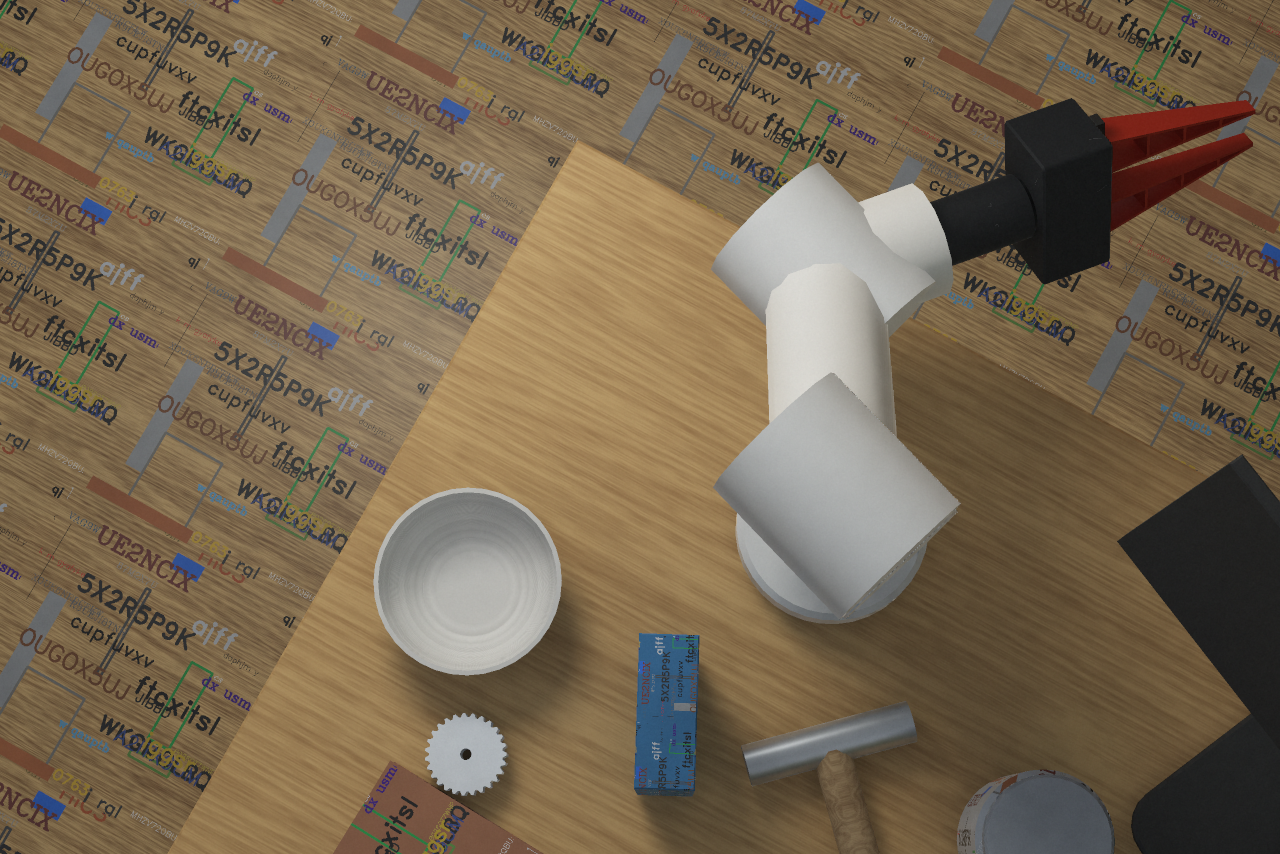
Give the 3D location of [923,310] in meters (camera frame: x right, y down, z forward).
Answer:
(0.262, -0.108, 2.359)

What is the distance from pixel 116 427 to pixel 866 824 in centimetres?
99.4

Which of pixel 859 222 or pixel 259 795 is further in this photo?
pixel 259 795

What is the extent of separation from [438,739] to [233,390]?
0.796 metres

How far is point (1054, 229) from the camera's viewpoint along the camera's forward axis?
5.164 ft

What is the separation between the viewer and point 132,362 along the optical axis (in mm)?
2360

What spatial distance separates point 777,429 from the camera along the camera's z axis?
139.1 centimetres

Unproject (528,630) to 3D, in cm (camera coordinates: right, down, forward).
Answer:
(-7.2, 13.1, 164.5)

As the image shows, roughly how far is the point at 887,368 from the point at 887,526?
133 mm

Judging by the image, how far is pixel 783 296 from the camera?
151.6 centimetres

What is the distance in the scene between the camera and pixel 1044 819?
151.9 centimetres

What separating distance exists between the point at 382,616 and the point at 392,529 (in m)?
0.056

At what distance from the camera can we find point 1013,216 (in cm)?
156.6

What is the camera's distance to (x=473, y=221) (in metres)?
2.378

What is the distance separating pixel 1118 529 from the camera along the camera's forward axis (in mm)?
1671

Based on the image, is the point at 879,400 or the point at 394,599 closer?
the point at 879,400

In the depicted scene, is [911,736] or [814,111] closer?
[911,736]
